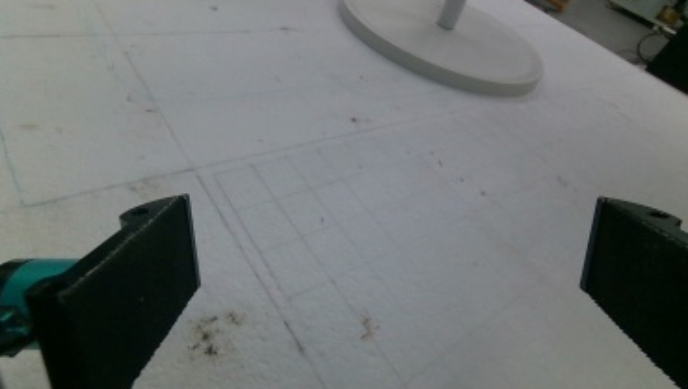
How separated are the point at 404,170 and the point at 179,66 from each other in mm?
148

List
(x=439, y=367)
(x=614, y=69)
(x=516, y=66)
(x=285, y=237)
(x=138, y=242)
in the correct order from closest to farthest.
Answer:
(x=138, y=242)
(x=439, y=367)
(x=285, y=237)
(x=516, y=66)
(x=614, y=69)

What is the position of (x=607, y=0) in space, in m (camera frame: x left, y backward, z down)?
(-2.321, -3.479, -1.706)

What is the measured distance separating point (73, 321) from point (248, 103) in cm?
19.3

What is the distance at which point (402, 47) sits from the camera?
323 millimetres

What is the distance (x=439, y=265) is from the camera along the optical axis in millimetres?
185

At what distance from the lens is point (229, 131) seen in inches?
8.31

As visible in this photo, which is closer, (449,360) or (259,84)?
(449,360)

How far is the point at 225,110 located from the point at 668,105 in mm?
505

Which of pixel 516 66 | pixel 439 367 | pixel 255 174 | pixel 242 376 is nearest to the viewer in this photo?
pixel 242 376

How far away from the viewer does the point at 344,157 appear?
0.223 meters

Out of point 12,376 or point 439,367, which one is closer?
point 12,376

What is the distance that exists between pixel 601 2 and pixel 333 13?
14.115 ft

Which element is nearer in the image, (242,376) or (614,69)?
(242,376)

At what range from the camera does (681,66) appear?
6.944 feet

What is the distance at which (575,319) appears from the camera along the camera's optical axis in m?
0.184

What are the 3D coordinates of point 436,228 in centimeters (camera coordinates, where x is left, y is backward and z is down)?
(-4.6, -20.2, 1.7)

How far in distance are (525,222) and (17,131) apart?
0.827 feet

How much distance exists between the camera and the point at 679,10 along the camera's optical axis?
3186 millimetres

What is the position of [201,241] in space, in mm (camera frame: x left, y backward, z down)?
(56, -159, 18)

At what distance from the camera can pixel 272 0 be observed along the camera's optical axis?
350 millimetres

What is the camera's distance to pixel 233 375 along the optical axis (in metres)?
0.127

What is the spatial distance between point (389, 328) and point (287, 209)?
0.225 ft
